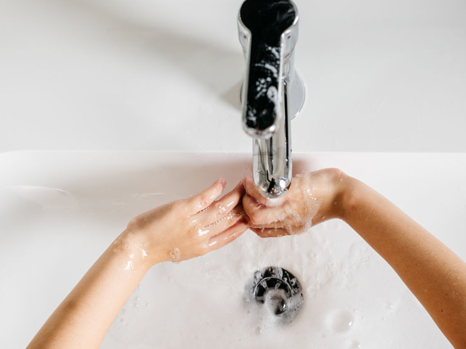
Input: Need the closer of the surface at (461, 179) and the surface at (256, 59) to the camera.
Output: The surface at (256, 59) is nearer.
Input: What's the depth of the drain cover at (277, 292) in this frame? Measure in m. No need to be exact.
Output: About 0.61 m from the camera.
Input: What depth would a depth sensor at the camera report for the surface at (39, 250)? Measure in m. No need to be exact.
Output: Its depth is about 0.59 m.
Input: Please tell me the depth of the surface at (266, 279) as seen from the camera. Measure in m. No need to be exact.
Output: I'd say 0.61 m.
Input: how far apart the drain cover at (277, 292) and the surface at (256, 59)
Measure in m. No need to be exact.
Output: 0.29 m or so.
